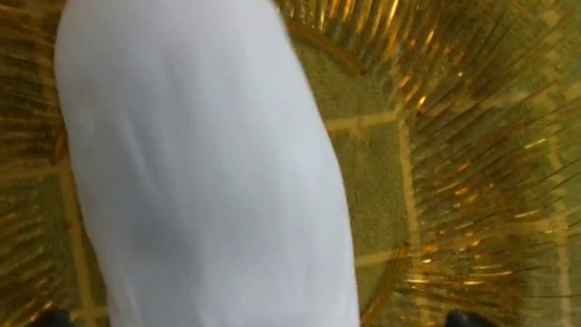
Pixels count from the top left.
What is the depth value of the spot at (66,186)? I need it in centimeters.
It's about 16.8 cm away.
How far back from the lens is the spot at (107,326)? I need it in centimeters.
Looks like 17.3 cm.
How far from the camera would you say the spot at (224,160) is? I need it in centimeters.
About 13.0 cm.
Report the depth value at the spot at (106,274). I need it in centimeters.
Depth: 13.4 cm.
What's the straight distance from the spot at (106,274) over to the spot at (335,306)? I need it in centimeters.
Estimated: 4.9 cm.
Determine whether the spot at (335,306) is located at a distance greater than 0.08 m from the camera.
yes
